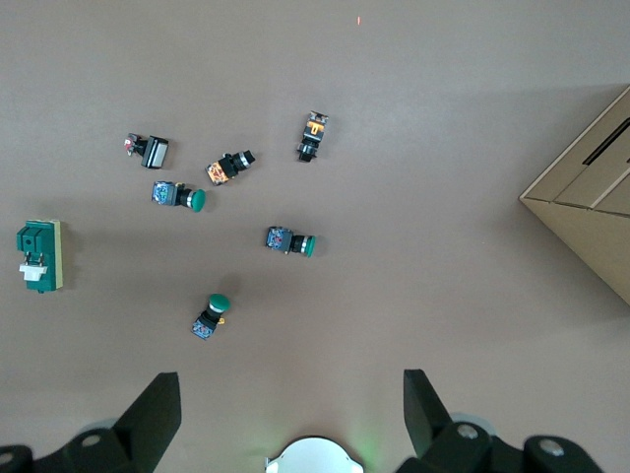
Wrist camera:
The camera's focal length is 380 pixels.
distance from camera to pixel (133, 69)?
60 cm
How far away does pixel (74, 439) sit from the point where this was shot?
10 cm
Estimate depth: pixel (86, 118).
62 cm
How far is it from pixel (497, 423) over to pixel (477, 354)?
15 cm
